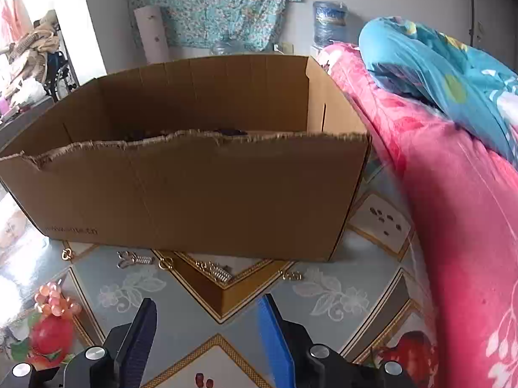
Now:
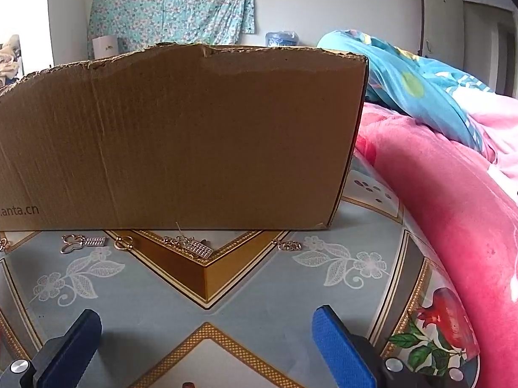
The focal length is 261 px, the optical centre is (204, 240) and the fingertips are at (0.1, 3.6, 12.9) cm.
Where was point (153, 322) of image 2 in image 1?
[182, 329]
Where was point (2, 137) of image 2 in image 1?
[59, 183]
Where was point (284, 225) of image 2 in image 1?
[292, 256]
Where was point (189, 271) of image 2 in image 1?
[212, 292]
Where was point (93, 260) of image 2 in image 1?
[142, 276]
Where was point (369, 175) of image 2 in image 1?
[389, 199]
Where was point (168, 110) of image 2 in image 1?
[193, 178]
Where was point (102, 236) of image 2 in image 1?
[149, 255]
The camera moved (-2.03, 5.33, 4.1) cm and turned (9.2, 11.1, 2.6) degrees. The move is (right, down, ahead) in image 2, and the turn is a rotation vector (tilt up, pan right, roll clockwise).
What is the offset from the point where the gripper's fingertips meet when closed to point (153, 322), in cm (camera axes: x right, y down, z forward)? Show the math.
Same point in image 1: (182, 329)
Lens distortion: small
With the camera's turn undone = (182, 329) rotated by (-9.2, -11.1, -2.6) degrees = (131, 386)
Shift in y = 386 - 322 = 64 px
Pixels from centre = 386 - 240 = 146 px
Depth = (focal length * move down - pixels from centre * move ahead) / shift = (261 * 5.33 - 146 * 4.1) / 64 = (1391.13 - 598.6) / 64 = 792.53 / 64 = 12.4 cm
Right of the camera ≈ -2.5 cm
Down from the camera ≈ 4.1 cm
From the fingertips = (right, down, depth) - fingertips = (-2.5, 4.1, 12.4) - (0.1, 3.6, 12.9) = (-2.6, 0.5, -0.5) cm
Would closing now pinch that exact spot? maybe
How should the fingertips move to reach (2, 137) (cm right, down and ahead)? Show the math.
Same point in image 1: (59, 183)
Lens distortion: too large to triangulate
Depth ≈ 11.7 cm
Right of the camera ≈ -12.6 cm
Down from the camera ≈ -6.5 cm
From the fingertips = (right, down, depth) - fingertips = (-12.6, -6.5, 11.7) - (0.1, 3.6, 12.9) = (-12.7, -10.1, -1.2) cm
Would closing now pinch that exact spot? no
